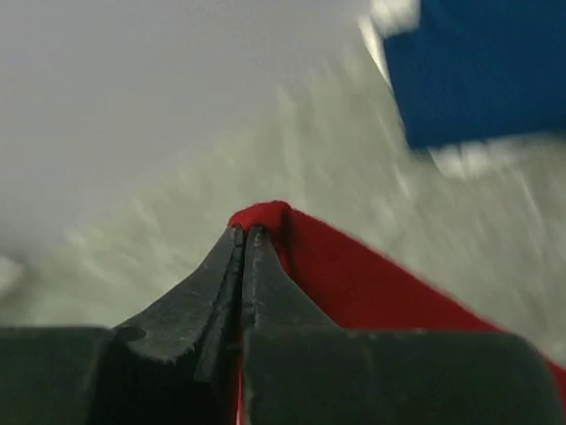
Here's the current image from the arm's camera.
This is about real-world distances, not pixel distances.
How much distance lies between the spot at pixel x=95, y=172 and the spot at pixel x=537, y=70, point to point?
Just about 0.510 meters.
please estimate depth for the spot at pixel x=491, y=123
Depth: 0.483 meters.
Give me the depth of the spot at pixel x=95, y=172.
0.650 meters from the camera.
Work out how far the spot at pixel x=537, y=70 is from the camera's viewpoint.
Close to 0.479 meters.
